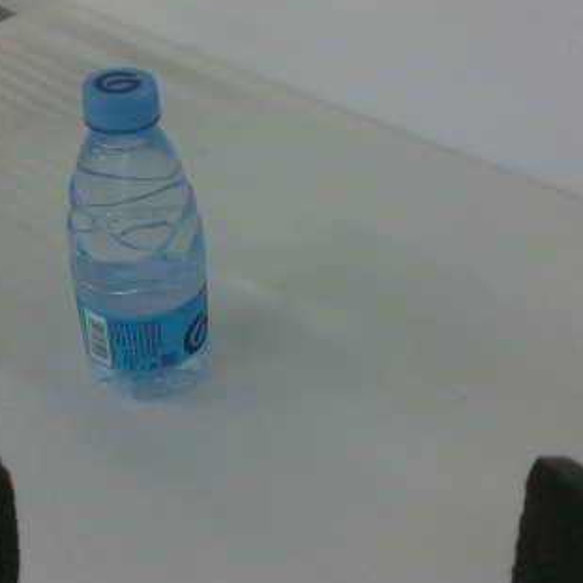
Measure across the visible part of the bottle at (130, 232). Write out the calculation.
Actual size ≈ 5.9 cm
Endpoints: (70, 236), (201, 229)
Size in the image = √((201 − 70)² + (236 − 229)²) = 131 px
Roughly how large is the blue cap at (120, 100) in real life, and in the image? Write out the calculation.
Actual size ≈ 3.0 cm
Endpoints: (83, 100), (158, 100)
Size in the image = 158 − 83 = 75 px
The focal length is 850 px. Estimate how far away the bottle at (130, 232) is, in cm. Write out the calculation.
Depth = focal length × actual size / size in the image = 850 × 5.9 / 131 = 38.3 cm
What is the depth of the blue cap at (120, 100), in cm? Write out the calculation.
Depth = focal length × actual size / size in the image = 850 × 3.0 / 75 = 34.0 cm
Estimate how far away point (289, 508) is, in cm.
39.0
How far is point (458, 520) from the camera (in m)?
0.384
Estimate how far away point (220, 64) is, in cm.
74.1
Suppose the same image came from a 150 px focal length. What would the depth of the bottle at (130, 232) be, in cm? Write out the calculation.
Depth = focal length × actual size / size in the image = 150 × 5.9 / 131 = 6.8 cm
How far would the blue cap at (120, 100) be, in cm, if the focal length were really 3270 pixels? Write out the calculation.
Depth = focal length × actual size / size in the image = 3270 × 3.0 / 75 = 130.8 cm
